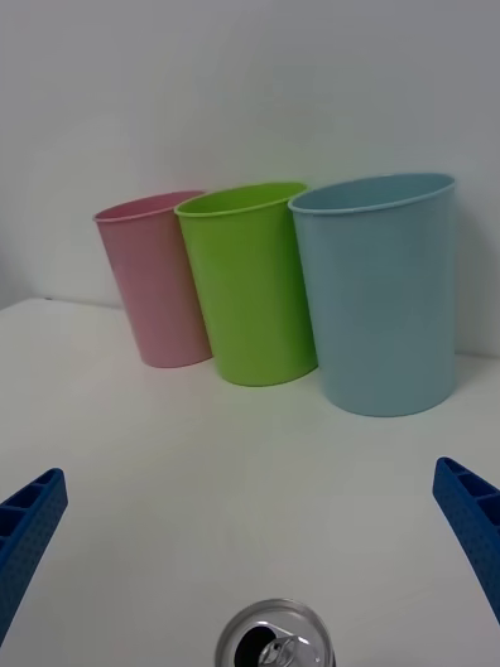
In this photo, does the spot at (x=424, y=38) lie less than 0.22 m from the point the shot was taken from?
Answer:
no
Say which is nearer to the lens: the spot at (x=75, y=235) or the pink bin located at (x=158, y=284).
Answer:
pink bin located at (x=158, y=284)
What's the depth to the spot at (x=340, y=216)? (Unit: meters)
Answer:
0.436
